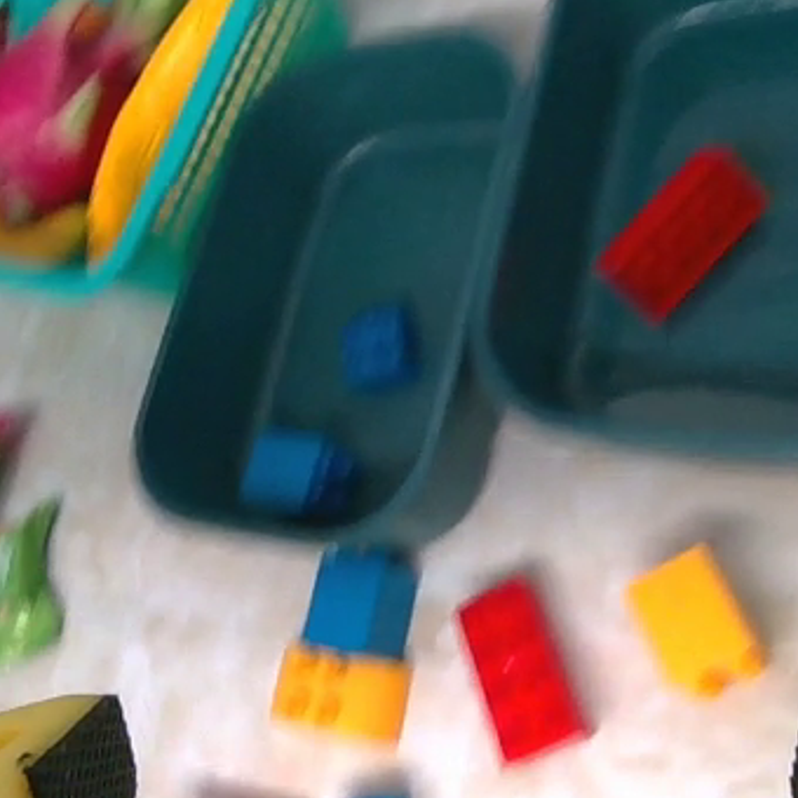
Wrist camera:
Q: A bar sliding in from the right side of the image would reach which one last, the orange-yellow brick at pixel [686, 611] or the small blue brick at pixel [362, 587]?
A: the small blue brick
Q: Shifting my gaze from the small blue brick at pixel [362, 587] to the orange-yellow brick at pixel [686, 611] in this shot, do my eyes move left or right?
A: right
